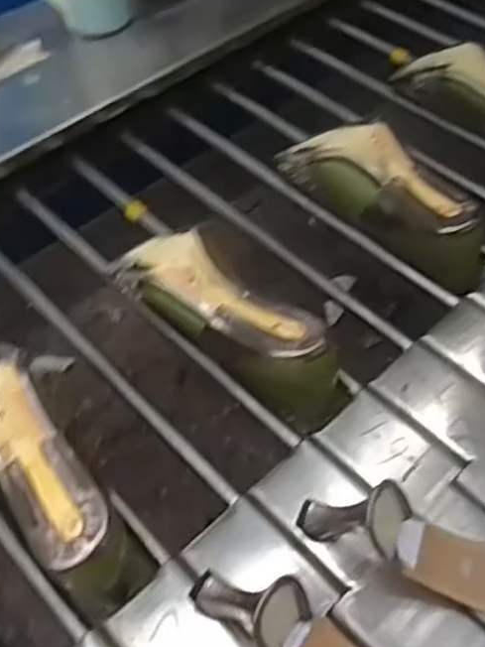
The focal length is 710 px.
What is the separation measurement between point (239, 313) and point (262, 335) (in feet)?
0.090

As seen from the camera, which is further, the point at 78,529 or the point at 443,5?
the point at 443,5

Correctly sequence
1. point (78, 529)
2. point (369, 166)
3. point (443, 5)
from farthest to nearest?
point (443, 5) > point (369, 166) > point (78, 529)

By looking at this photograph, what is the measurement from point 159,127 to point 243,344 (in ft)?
1.415

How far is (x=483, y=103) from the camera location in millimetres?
679

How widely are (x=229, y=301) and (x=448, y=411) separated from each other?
18.6 cm

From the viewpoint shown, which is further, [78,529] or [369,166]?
[369,166]

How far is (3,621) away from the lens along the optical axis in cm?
65.7

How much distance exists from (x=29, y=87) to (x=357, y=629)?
640mm

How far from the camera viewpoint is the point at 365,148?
2.032 feet

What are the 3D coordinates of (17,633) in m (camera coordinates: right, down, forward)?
(-0.203, 0.281, 0.650)

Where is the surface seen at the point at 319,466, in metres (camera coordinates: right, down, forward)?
(0.057, 0.104, 0.509)

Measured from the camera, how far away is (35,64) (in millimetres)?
801

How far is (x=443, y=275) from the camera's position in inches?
23.52

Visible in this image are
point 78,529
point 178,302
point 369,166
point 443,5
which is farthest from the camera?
point 443,5

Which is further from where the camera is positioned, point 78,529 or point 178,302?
point 178,302

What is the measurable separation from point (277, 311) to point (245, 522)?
0.155 meters

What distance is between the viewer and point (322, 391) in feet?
1.729

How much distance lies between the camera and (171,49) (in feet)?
2.589

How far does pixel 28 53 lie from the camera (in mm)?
796

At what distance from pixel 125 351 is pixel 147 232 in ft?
0.629

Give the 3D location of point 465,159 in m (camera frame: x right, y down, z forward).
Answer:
(0.235, -0.172, 0.733)

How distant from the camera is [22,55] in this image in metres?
0.791
